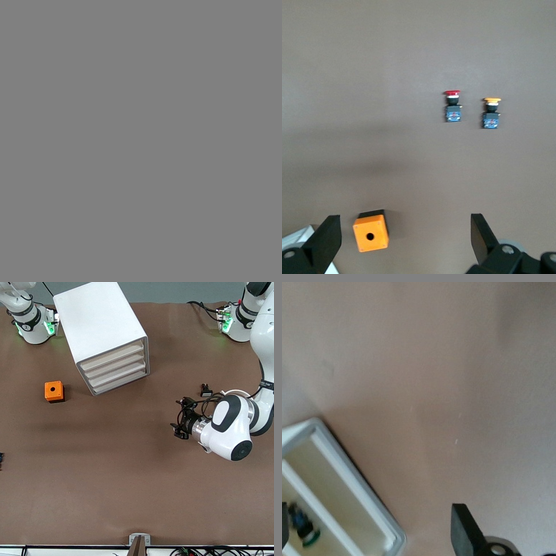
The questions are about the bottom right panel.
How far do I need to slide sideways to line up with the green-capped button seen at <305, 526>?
left 13.9 cm
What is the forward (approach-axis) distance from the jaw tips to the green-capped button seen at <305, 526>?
approx. 32.1 cm
